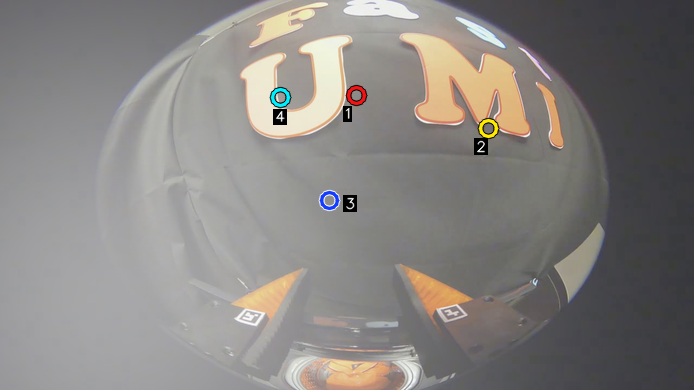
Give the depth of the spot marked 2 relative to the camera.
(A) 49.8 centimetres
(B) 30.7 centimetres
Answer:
(B) 30.7 centimetres
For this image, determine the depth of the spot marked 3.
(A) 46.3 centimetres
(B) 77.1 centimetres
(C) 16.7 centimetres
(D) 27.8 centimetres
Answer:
(A) 46.3 centimetres
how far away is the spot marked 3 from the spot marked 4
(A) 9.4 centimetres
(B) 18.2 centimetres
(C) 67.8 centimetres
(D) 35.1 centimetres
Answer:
(D) 35.1 centimetres
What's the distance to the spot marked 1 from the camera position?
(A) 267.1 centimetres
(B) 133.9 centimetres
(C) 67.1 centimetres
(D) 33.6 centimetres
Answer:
(D) 33.6 centimetres
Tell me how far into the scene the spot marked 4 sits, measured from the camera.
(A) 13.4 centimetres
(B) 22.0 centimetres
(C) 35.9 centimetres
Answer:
(C) 35.9 centimetres
